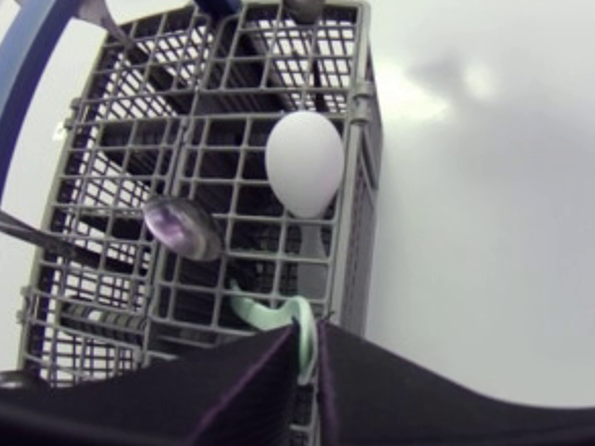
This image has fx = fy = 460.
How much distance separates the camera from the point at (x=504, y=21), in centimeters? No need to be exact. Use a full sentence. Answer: The estimated depth of the point at (x=504, y=21) from the camera is 31 centimeters.
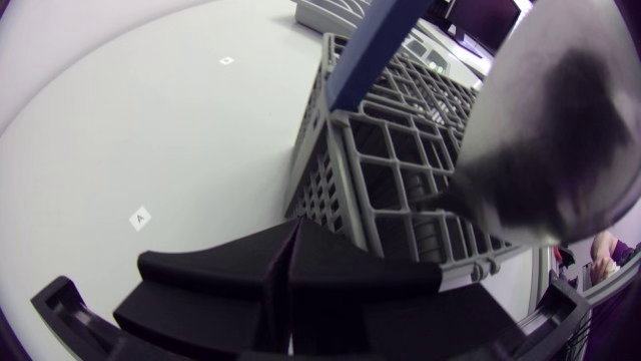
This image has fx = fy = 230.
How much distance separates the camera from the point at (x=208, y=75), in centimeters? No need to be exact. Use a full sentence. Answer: The estimated depth of the point at (x=208, y=75) from the camera is 25 centimeters.
